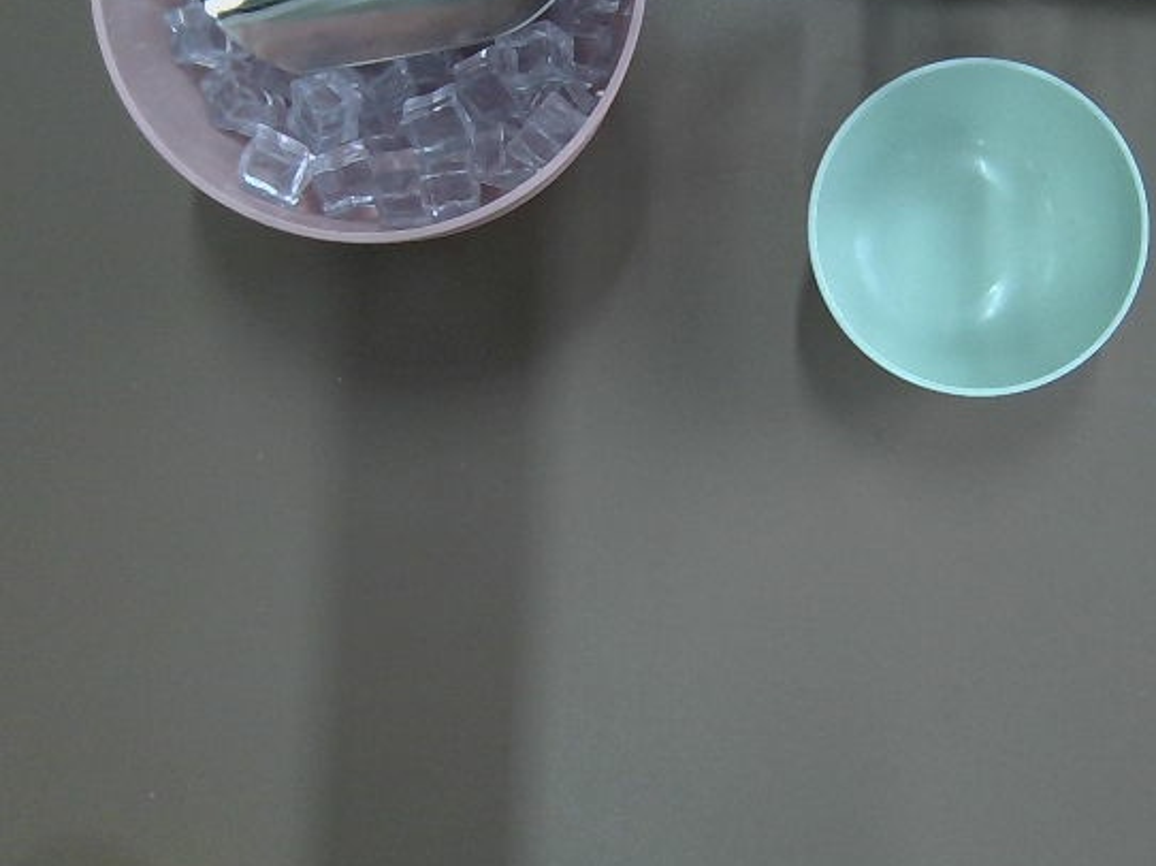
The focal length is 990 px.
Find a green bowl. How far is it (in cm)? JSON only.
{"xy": [977, 225], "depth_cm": 44.1}
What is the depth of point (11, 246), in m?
0.443
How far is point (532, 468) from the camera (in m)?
0.443
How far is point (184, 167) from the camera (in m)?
0.352
